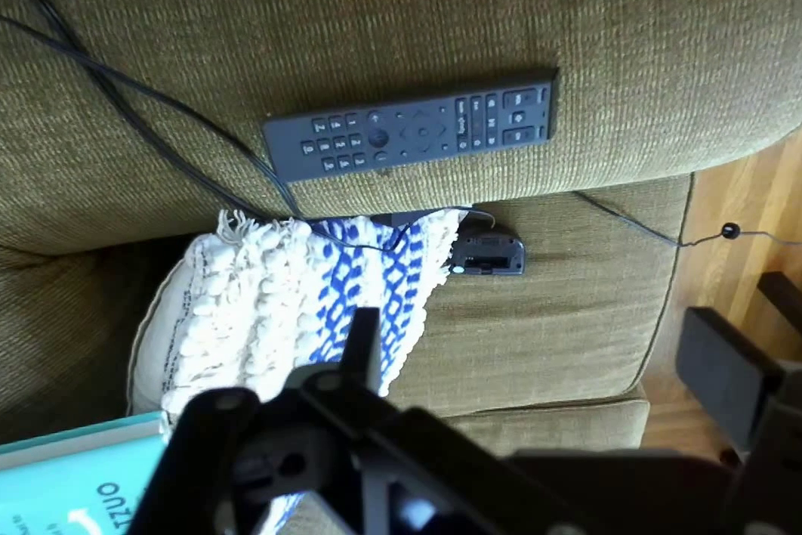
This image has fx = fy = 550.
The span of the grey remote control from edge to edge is 0.040 meters.
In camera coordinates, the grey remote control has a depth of 0.328 meters.
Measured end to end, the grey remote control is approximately 0.171 meters.
